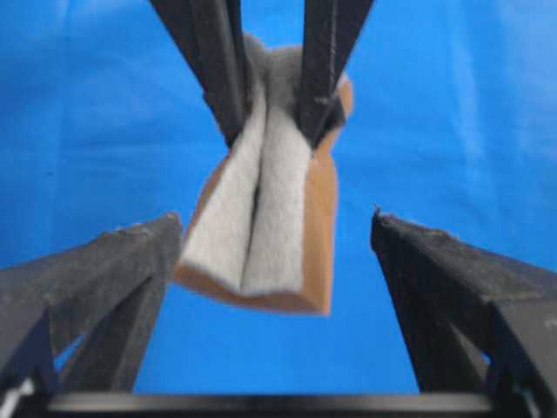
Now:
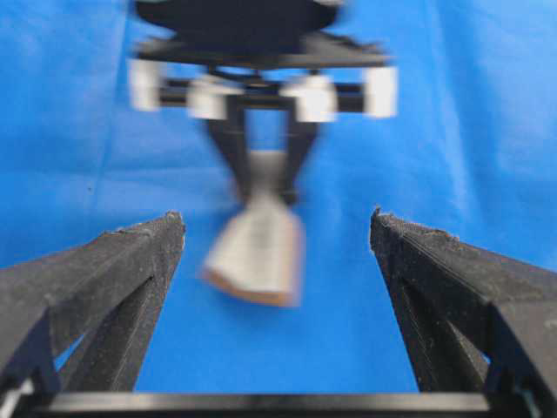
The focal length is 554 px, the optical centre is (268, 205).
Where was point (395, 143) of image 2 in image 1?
[400, 116]
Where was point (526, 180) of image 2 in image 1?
[549, 163]
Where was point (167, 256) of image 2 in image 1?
on the gripper
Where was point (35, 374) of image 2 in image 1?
on the gripper
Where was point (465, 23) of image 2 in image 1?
out of view
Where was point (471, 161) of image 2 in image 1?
[486, 139]
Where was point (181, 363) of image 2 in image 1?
[161, 376]
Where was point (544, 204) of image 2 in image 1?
out of view
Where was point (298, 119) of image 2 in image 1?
moved
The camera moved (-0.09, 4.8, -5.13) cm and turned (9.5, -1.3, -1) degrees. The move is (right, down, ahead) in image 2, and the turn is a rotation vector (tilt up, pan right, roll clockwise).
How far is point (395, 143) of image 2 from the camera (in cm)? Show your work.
Same point in image 1: (400, 116)
Lens distortion: small
With the camera's turn undone = (400, 116) rotated by (-9.5, 1.3, 1) degrees = (412, 211)
Parallax in y = 211 - 143 = 68 px
Pixels from centre = 211 - 205 = 6 px
Depth = (focal length * move down - pixels from centre * move ahead) / parallax = (554 * 4.8 - 6 * (-5.13)) / 68 = (2659.2 - (-30.78)) / 68 = 2689.98 / 68 = 39.6 cm
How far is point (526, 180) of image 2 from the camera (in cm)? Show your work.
Same point in image 1: (549, 163)
Lens distortion: small
With the camera's turn undone = (549, 163) rotated by (-9.5, 1.3, 1) degrees = (565, 260)
Parallax in y = 260 - 180 = 80 px
Pixels from centre = 260 - 205 = 55 px
Depth = (focal length * move down - pixels from centre * move ahead) / parallax = (554 * 4.8 - 55 * (-5.13)) / 80 = (2659.2 - (-282.15)) / 80 = 2941.35 / 80 = 36.8 cm
